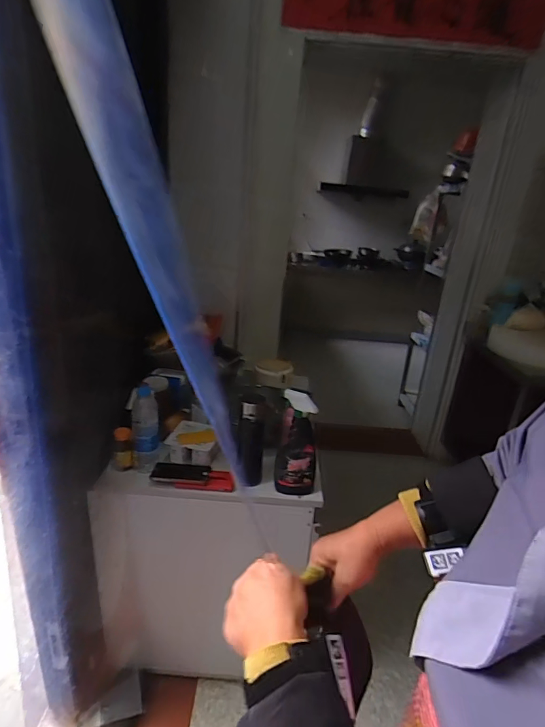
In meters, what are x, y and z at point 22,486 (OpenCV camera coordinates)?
(-0.450, 0.220, 0.734)

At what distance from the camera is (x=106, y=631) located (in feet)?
3.57

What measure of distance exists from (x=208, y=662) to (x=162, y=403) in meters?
0.75

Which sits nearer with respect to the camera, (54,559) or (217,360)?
(54,559)

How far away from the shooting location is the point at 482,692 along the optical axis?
0.24 m

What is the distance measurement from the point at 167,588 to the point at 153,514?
0.24 metres

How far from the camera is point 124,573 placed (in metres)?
1.07

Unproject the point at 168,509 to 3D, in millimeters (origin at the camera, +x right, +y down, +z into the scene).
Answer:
(-255, 360, 1007)

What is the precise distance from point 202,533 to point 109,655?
0.43m

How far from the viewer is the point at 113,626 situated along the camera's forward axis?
1091 millimetres

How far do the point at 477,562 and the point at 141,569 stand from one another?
989 millimetres

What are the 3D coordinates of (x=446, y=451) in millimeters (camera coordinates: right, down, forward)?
(1036, 523, 2430)

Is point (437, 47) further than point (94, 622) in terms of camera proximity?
Yes

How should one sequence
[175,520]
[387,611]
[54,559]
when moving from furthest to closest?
1. [387,611]
2. [175,520]
3. [54,559]

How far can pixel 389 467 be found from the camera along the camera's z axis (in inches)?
101.67

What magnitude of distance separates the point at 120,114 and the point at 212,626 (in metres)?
1.22

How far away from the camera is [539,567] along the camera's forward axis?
206mm

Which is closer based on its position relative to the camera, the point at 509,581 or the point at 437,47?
the point at 509,581

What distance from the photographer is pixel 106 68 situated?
0.40 m

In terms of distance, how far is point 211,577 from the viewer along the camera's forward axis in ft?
3.59

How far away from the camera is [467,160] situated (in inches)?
88.95

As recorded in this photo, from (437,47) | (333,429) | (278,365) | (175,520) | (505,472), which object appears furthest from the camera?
(333,429)
